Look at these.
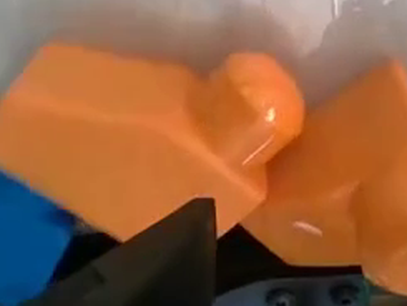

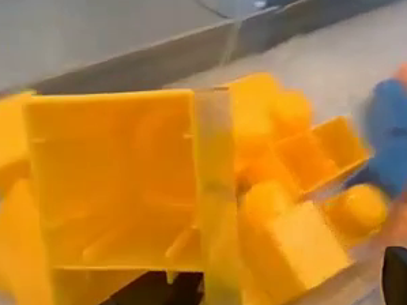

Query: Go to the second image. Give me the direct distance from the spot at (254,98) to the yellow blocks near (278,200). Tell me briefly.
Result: approx 80 mm
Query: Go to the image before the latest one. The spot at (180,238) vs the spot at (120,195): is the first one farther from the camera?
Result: no
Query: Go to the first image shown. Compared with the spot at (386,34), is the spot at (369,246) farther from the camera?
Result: no
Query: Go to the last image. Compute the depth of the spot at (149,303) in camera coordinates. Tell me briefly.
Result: It's 74 mm away.
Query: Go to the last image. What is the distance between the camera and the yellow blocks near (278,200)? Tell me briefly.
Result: Somewhere near 209 mm.
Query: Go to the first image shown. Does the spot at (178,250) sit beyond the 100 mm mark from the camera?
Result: no
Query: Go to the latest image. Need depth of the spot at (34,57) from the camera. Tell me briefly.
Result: 293 mm or so.
